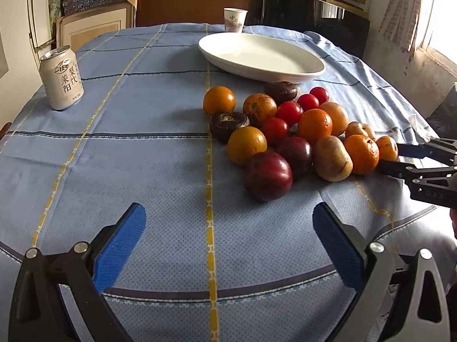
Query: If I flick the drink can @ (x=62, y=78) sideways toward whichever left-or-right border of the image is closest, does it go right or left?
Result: Left.
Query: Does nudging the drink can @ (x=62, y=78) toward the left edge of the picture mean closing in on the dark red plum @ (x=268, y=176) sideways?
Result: No.
